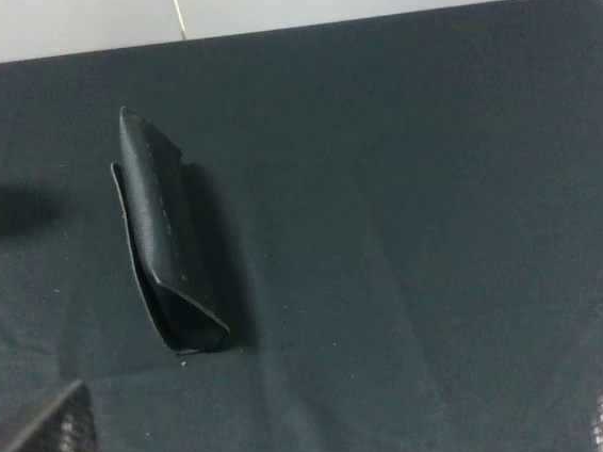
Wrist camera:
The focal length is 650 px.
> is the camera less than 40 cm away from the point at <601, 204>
No.
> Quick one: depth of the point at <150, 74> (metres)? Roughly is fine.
0.63
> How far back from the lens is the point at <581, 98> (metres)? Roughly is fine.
0.56
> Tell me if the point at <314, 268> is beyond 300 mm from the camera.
Yes.
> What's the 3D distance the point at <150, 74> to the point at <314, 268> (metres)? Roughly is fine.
0.29
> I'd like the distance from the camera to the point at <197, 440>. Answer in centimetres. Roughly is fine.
39
